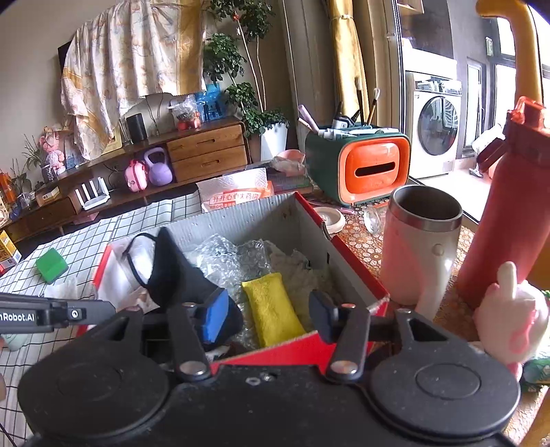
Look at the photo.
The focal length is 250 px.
Query: The yellow cloth @ (272, 309) to pixel (479, 236), how far? Answer in centimetres. If something is missing from the image, reply "N/A".
Result: 27
Query: Determine the distance from pixel (265, 148) to the worktop @ (364, 244). Answer in centimetres. If something is missing from the image, reply "N/A".
Result: 142
Query: Give the pixel coordinates of a red box. If something is missing from the image, reply "N/A".
Result: (347, 265)
